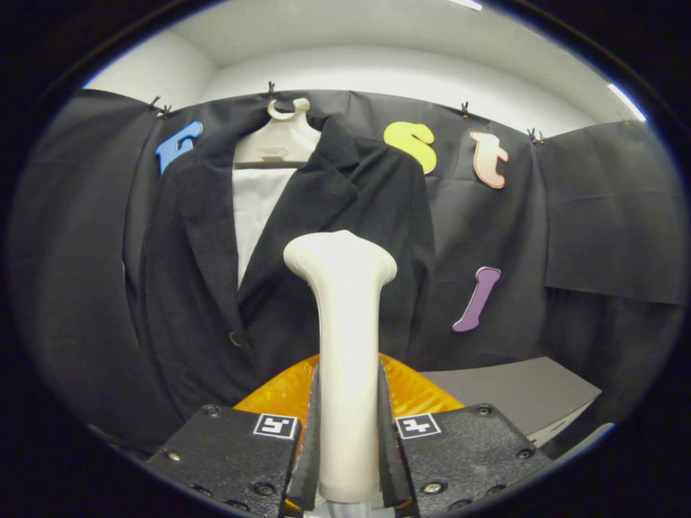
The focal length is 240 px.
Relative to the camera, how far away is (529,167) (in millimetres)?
709

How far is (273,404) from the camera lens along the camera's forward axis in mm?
79

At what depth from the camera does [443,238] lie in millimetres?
706

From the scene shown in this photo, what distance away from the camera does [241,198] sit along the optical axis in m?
0.26

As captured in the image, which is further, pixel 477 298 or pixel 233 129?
pixel 477 298

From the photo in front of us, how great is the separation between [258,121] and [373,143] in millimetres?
178

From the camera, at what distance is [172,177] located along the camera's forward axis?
255 millimetres

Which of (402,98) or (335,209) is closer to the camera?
(335,209)

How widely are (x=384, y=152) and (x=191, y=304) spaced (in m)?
0.34

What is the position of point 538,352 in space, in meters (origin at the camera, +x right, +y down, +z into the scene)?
(0.853, 0.461, 0.694)

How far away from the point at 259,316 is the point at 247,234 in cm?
10.5

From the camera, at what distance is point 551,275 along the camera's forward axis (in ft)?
2.13

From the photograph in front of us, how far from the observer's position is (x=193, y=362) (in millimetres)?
235

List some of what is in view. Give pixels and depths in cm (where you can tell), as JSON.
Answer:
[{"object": "steamer", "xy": [346, 345]}, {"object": "jacket", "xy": [299, 209], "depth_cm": 24.0}, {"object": "hanger", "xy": [283, 137]}]

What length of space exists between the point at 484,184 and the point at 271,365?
0.87 m

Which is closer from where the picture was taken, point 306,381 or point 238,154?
point 306,381

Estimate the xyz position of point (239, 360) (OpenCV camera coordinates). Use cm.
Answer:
(-12.7, 13.5, 23.4)

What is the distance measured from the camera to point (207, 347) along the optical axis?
0.24m
